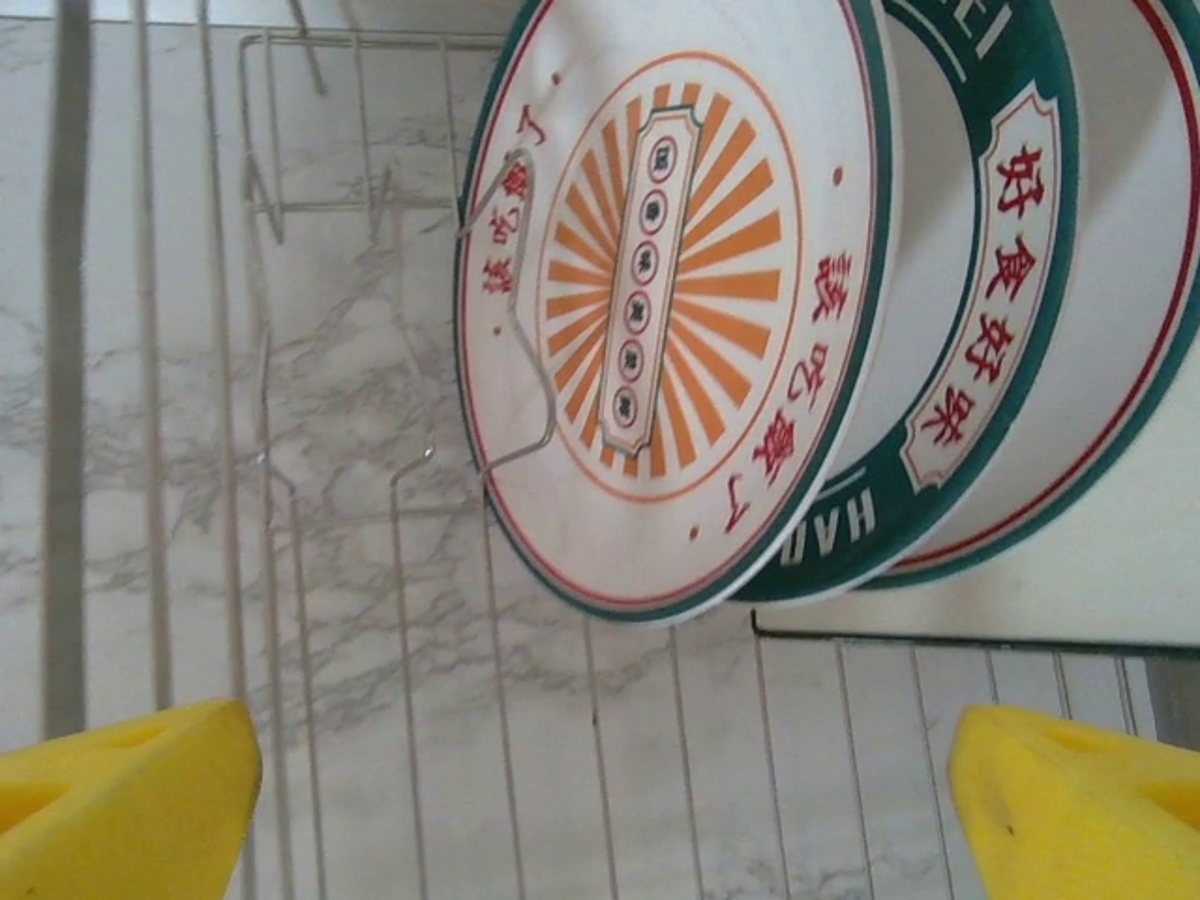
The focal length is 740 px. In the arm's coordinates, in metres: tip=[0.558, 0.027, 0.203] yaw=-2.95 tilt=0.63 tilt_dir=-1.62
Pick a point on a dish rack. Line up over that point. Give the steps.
Dish rack: pixel (404, 623)
Going straight down, the gripper lands at: (519, 642)
Error right in the picture ≈ -0.040 m
Error up in the picture ≈ 0.007 m
Picture right, in the arm's axes = (cos(yaw), sin(yaw)) = (cos(-2.95), sin(-2.95)) = (-0.982, -0.190)
Picture up, in the arm's axes = (-sin(yaw), cos(yaw)) = (0.190, -0.982)
Move = error right × picture right + error up × picture up = -0.040 × (-0.982, -0.190) + 0.007 × (0.190, -0.982) = (0.041, 0.001) m
Target = tip + move = (0.558, 0.027) + (0.041, 0.001) = (0.599, 0.028) m
Distance to move = √(0.041² + 0.001²) = 0.041 m
Already lined up (within 0.02 m)? 0.041 ≥ 0.02, so no
